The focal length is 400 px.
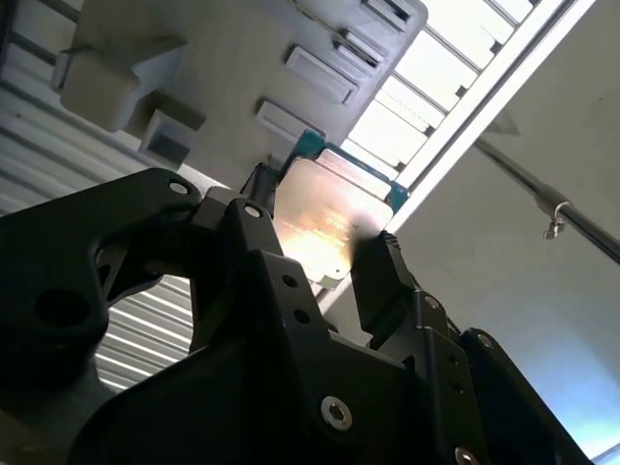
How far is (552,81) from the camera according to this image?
112.5 centimetres

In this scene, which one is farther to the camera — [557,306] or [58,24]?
[557,306]

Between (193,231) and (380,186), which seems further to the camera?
(380,186)

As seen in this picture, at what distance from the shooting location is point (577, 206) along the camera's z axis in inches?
52.94

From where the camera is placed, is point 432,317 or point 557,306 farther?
point 557,306

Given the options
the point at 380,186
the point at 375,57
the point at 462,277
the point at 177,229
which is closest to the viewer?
the point at 177,229

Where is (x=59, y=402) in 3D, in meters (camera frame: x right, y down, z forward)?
(-0.037, 0.025, 0.058)

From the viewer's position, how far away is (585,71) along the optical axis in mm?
1113

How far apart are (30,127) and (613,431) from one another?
272.6cm

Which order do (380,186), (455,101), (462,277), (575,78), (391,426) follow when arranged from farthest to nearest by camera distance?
(462,277), (575,78), (455,101), (380,186), (391,426)

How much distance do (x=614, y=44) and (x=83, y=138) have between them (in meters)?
1.331

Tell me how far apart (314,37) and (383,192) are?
0.696 ft

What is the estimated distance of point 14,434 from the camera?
54mm

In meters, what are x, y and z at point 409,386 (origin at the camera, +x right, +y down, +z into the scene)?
(0.021, 0.033, 0.086)

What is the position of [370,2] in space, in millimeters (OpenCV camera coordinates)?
(41, -156, 271)

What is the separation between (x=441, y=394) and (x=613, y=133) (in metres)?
1.487

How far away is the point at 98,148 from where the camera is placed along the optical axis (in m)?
0.347

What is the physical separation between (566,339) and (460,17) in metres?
1.789

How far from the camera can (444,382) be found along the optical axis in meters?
0.081

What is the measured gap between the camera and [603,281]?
1.516 metres

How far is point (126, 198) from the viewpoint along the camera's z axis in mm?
91

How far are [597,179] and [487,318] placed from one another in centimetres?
64.3

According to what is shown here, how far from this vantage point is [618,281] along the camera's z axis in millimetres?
1518
